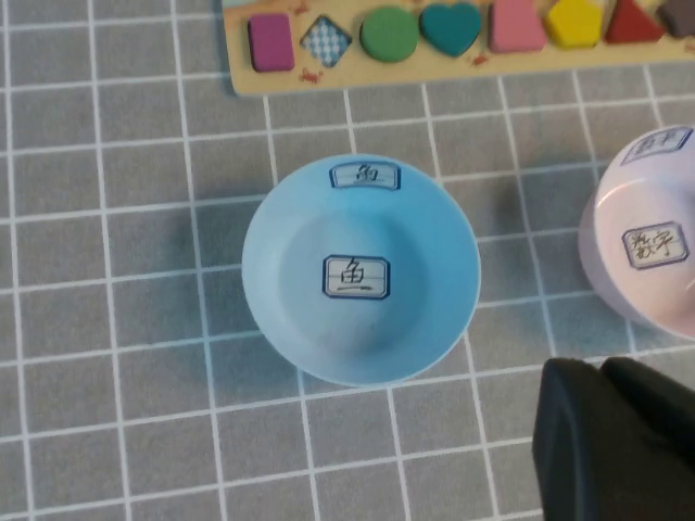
For my lab report, what is the width of the blue bowl seen at (361,270), in centimetres? Return JSON.
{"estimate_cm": 13.3}
